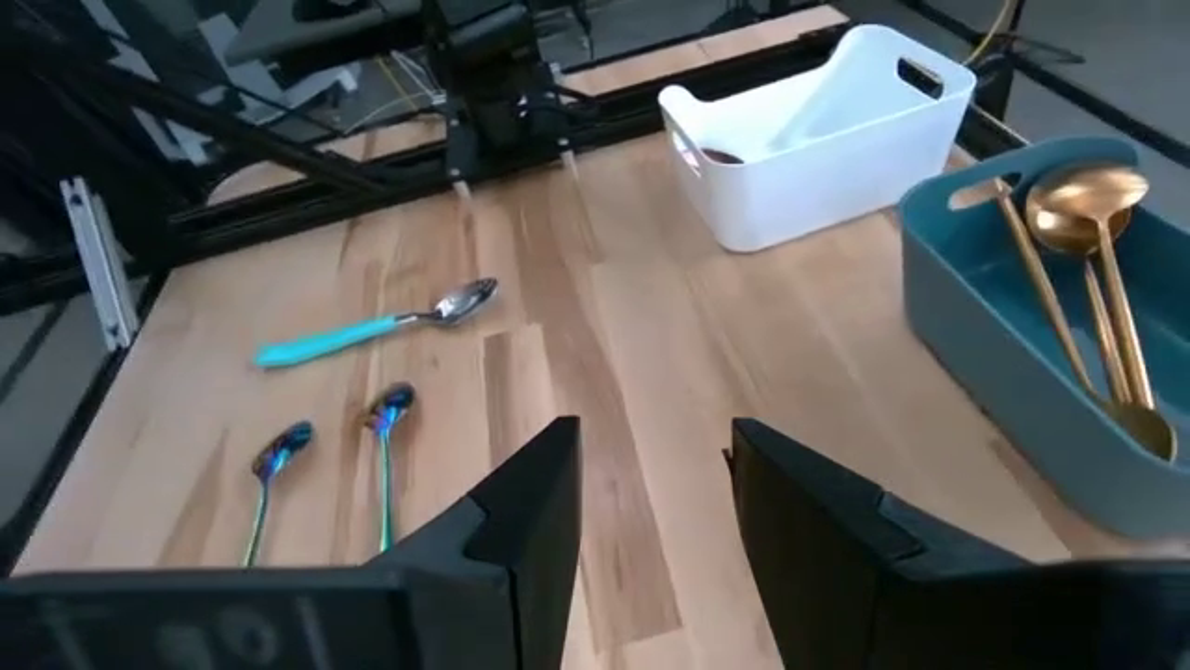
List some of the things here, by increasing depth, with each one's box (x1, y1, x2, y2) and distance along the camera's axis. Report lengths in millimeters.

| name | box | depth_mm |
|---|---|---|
| teal plastic bin | [900, 138, 1190, 540] | 285 |
| gold spoon | [1026, 164, 1155, 408] | 329 |
| gold spoon | [998, 171, 1177, 462] | 339 |
| iridescent spoon | [242, 421, 314, 568] | 392 |
| white plastic bin | [658, 26, 976, 251] | 394 |
| iridescent spoon | [366, 382, 416, 553] | 403 |
| turquoise handled spoon | [255, 277, 498, 368] | 459 |

